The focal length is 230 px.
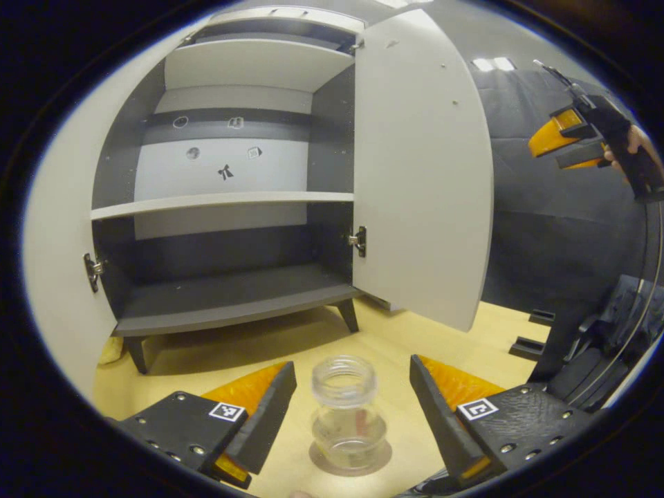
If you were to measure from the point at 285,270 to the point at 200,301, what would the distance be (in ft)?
0.822

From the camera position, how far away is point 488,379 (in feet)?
0.818

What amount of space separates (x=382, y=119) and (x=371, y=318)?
0.513 metres

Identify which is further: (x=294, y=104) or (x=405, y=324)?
(x=294, y=104)

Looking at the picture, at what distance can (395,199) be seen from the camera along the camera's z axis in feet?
1.085

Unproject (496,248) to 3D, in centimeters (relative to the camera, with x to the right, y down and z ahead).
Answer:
(72.8, -0.5, 78.8)

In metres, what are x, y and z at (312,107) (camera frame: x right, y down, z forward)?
(-0.074, -0.535, 0.595)

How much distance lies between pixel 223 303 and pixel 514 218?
1.061 m

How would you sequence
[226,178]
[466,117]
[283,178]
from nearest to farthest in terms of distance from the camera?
[466,117] → [226,178] → [283,178]

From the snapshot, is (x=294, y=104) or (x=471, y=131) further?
(x=294, y=104)

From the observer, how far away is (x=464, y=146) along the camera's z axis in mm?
211

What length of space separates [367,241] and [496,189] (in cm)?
79.1

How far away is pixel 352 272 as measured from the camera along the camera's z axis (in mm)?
466

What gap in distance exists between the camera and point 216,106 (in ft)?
1.499

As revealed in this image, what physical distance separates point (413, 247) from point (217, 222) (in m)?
0.493

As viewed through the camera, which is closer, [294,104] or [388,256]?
[388,256]

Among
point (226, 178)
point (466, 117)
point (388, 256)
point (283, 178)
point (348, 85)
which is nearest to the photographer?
point (466, 117)

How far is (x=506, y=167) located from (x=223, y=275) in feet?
3.786

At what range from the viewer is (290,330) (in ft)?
1.612

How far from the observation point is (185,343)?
1.311 feet

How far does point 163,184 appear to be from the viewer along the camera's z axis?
440 millimetres

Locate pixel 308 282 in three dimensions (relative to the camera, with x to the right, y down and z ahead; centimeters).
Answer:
(-5.3, 8.5, 48.9)

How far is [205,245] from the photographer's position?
0.531 m
